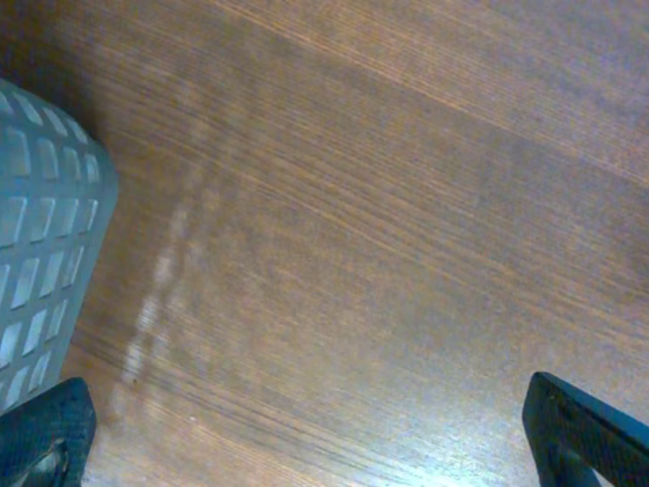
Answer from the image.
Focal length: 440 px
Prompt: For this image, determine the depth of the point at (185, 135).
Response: about 304 mm

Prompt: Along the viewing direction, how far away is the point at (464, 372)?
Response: about 304 mm

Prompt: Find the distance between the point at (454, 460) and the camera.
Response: about 309 mm

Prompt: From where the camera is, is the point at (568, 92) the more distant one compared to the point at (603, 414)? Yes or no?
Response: yes

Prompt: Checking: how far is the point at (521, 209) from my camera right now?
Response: about 293 mm

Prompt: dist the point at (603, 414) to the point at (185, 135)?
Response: about 291 mm

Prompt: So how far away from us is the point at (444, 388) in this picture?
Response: about 306 mm

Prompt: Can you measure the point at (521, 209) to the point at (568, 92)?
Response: about 79 mm

